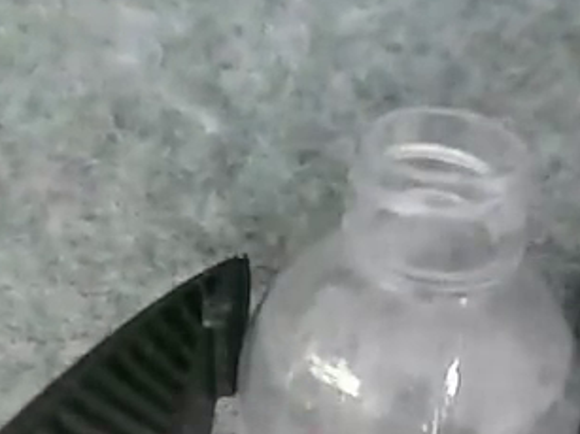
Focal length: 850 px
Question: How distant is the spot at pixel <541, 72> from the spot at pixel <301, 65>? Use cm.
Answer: 3.1 cm.

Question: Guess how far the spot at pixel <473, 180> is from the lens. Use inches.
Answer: 4.4 in.

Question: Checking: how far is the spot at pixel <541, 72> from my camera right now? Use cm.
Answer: 10.8 cm.

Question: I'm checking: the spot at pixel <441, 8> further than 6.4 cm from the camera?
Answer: Yep.

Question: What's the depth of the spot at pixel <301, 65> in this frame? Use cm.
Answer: 11.1 cm.

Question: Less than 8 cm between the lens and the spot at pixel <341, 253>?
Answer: Nope.

